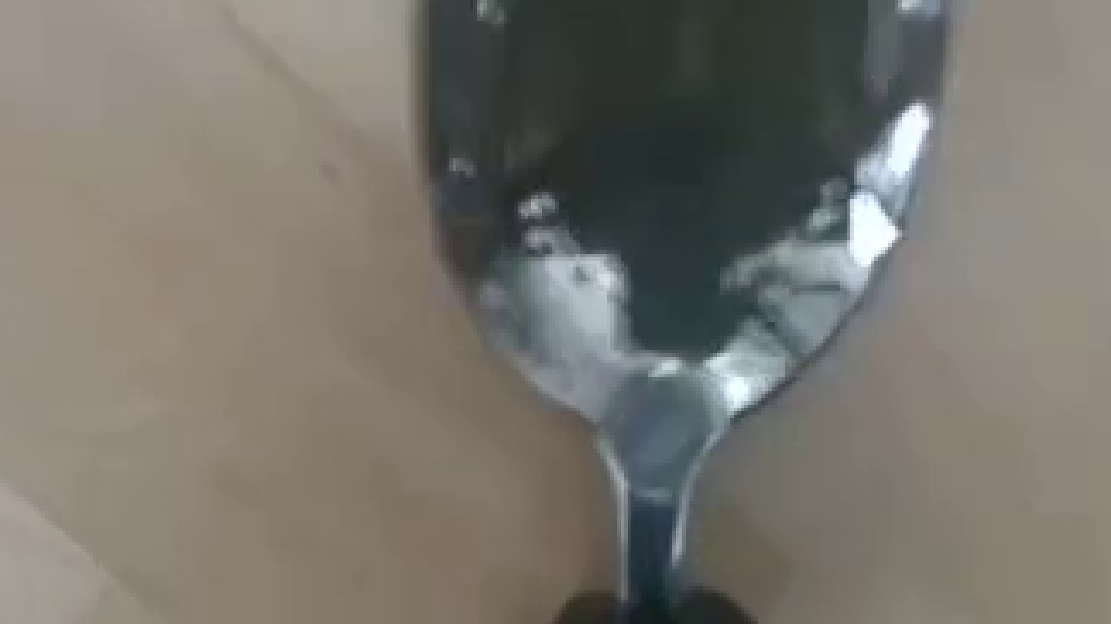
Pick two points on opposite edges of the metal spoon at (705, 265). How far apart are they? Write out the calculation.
Actual span ≈ 3.5 cm
Opposite edges: (450, 265), (882, 265)
Apparent span = 882 - 450 = 432 px
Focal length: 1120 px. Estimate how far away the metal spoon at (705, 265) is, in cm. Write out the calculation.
Distance = focal length × actual span / apparent span = 1120 × 3.5 / 432 = 9.1 cm
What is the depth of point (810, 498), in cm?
9.9
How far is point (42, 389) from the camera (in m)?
0.100
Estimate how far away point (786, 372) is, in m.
0.092
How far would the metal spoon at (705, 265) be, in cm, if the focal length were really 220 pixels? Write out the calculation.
Distance = focal length × actual span / apparent span = 220 × 3.5 / 432 = 1.8 cm
